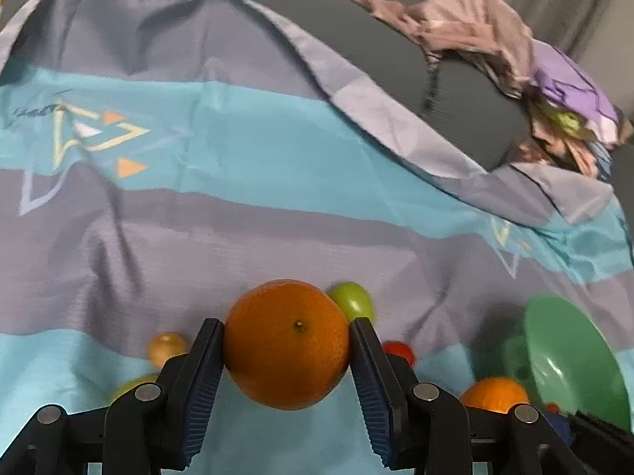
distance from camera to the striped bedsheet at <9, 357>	164 mm
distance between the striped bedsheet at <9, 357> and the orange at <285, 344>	202 mm
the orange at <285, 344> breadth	40 mm
